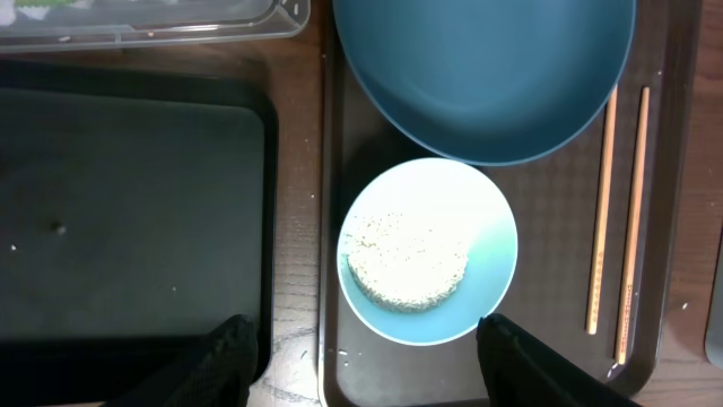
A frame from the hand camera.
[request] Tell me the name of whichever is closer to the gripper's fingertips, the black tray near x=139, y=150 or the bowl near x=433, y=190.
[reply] bowl
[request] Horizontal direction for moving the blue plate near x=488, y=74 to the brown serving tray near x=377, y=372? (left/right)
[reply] left
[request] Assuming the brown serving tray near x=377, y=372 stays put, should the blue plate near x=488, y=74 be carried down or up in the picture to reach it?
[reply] down
